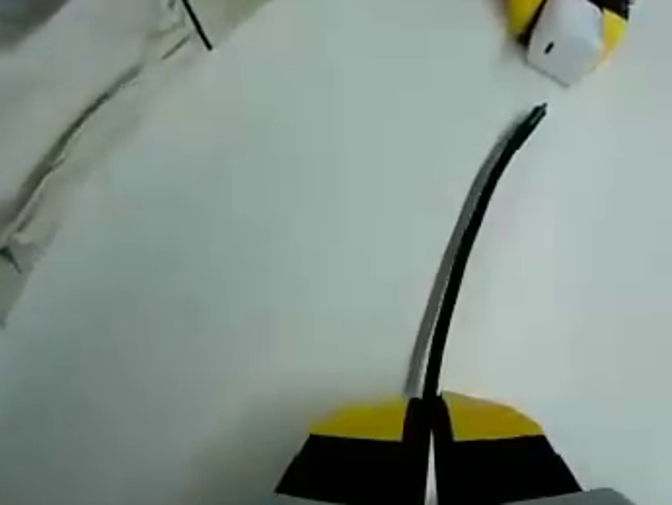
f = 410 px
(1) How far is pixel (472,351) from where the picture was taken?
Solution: Close to 14.1 cm.
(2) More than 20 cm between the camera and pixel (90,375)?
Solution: No.
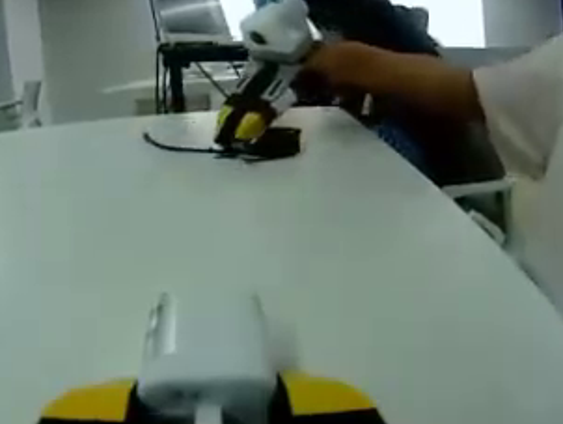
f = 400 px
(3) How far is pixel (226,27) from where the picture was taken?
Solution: Close to 101.3 cm.
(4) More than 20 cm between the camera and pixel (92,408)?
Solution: No.
